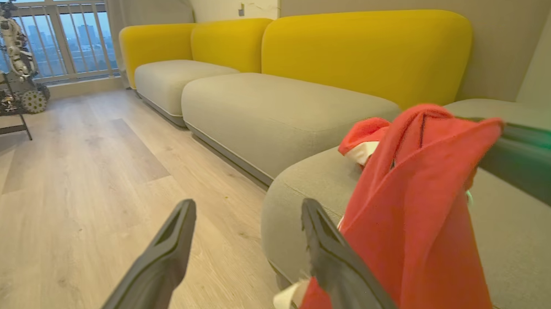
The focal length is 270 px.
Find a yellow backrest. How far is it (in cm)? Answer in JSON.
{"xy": [388, 54], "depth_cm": 112.6}
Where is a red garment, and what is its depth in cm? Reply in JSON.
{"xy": [408, 229], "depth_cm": 14.2}
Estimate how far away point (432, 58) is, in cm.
101.9
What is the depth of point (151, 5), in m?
3.082
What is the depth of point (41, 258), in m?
0.876
